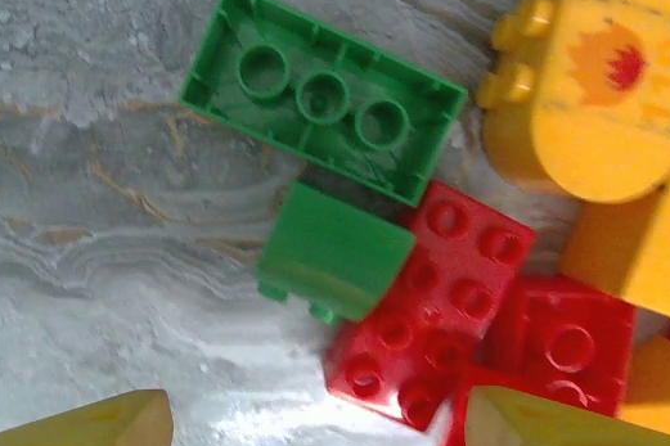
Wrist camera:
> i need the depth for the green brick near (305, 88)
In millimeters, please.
126 mm.
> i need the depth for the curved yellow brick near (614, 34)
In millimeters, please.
114 mm.
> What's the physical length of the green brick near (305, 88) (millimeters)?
63 mm.
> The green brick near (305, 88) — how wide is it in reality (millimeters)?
31 mm.
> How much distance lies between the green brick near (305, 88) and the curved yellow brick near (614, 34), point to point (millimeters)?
72 mm.
